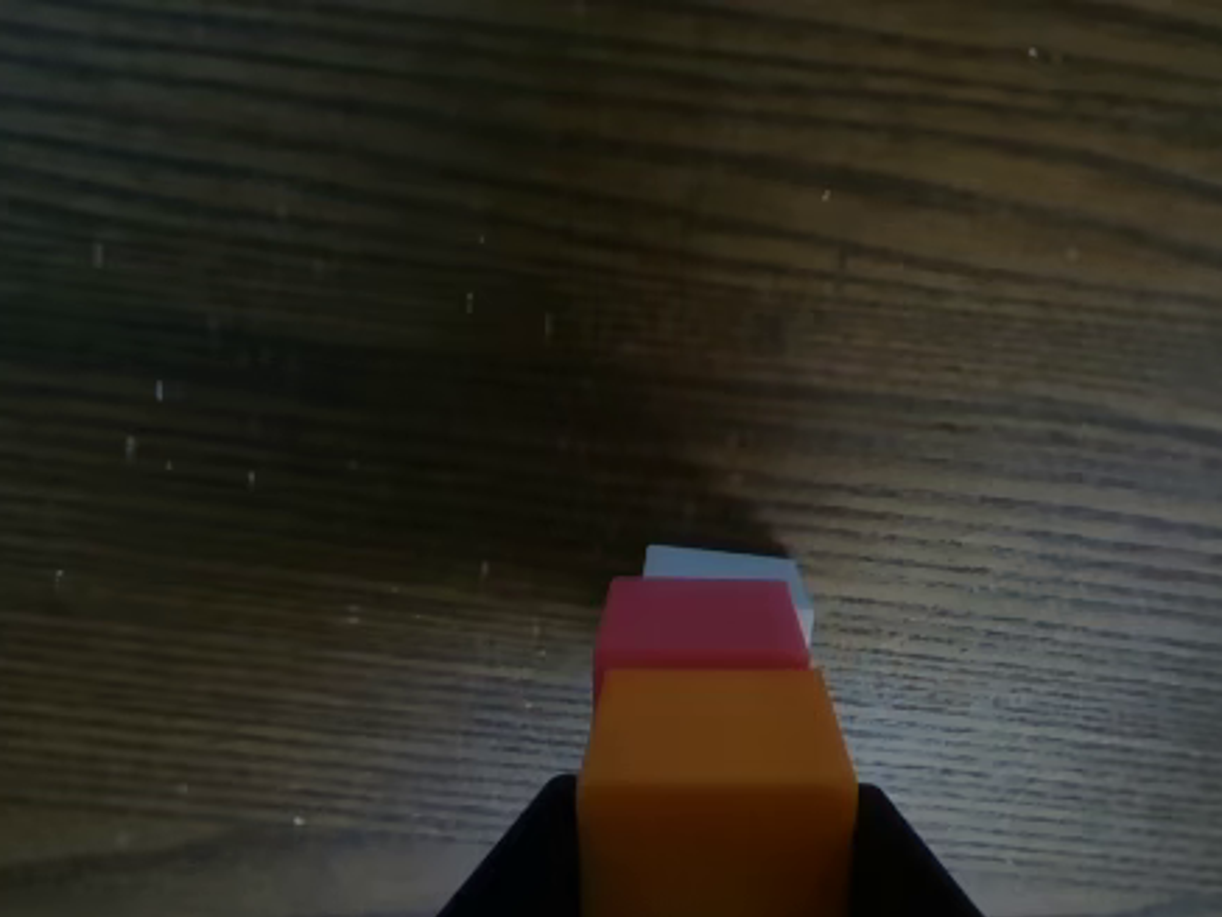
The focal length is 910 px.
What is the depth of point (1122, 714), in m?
0.167
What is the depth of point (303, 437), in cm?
15.3
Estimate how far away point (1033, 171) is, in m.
0.146
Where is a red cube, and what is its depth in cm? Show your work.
Position in the image: (703, 627)
Endpoints: (597, 641), (796, 611)
Size in the image = √((796 − 597)² + (641 − 611)²) = 201 px
Actual size ≈ 2.6 cm
Depth = focal length × actual size ÷ size in the image = 910 × 2.6 ÷ 201 = 11.8 cm
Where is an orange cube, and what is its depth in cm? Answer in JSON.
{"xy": [722, 837], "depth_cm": 8.1}
